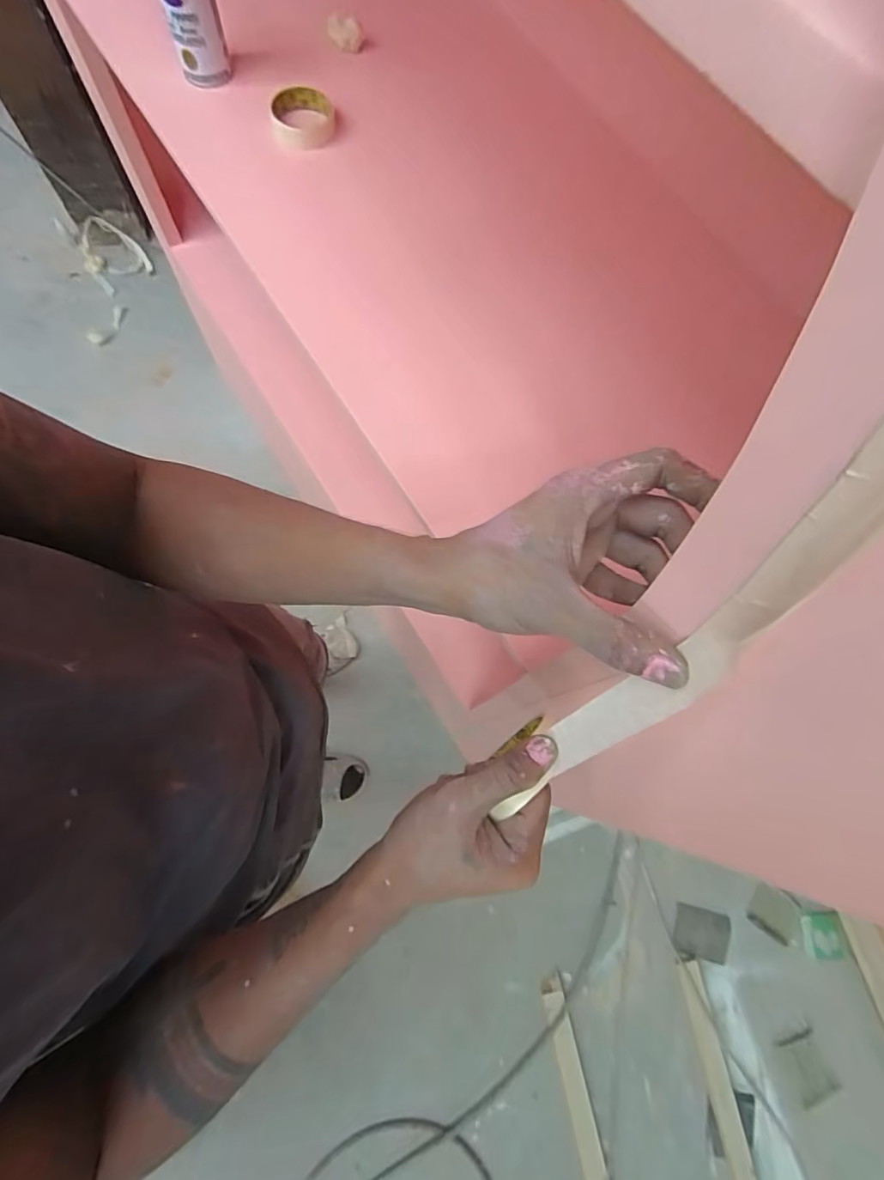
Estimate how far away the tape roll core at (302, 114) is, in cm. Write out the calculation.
Edges: (270, 118), (336, 118)
Actual size ≈ 8.9 cm
Size in pixels = 336 − 270 = 66 px
Focal length ≈ 510 px
Depth = focal length × actual size ÷ size in pixels = 510 × 8.9 ÷ 66 = 68.8 cm
